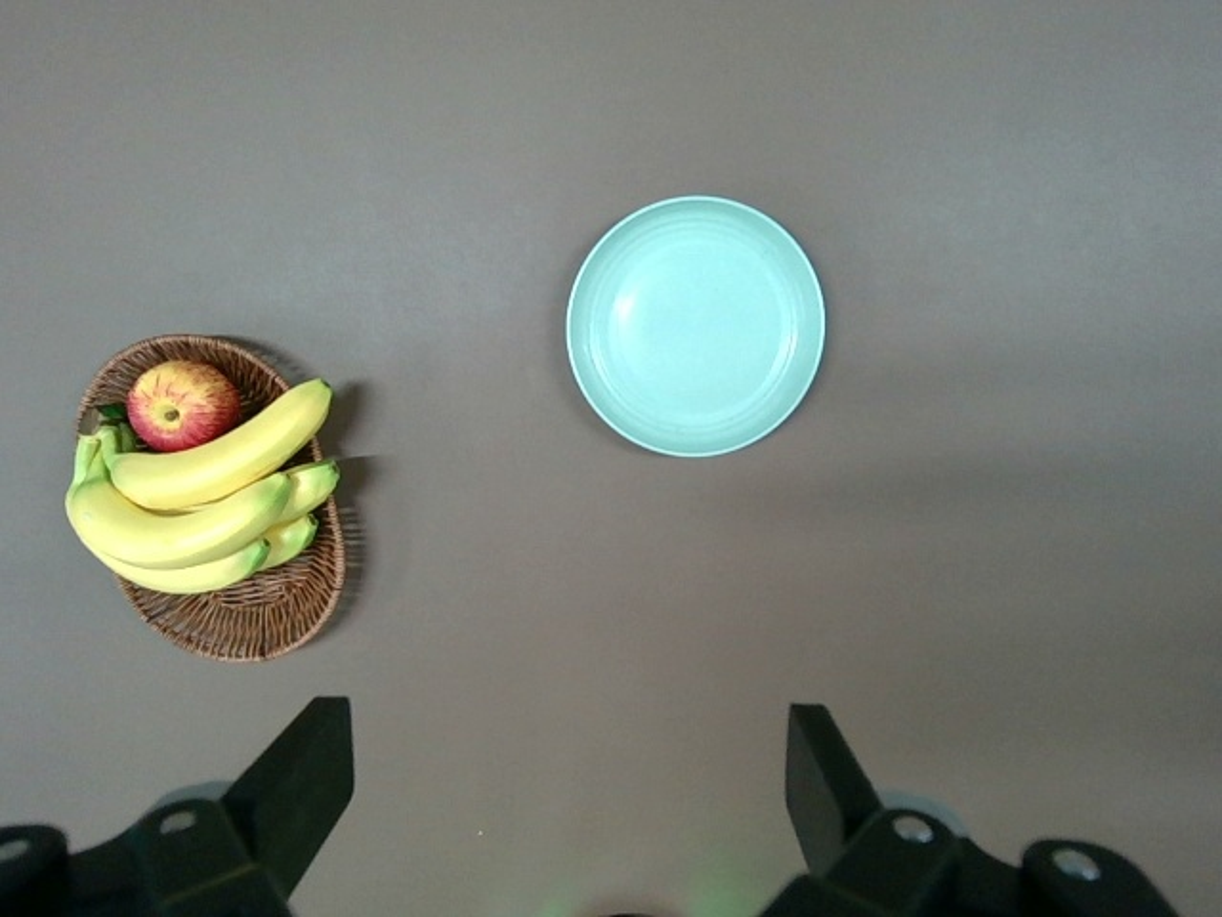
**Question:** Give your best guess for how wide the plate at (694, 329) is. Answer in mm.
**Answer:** 198 mm

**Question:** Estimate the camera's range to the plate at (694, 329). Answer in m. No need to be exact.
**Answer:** 0.59 m

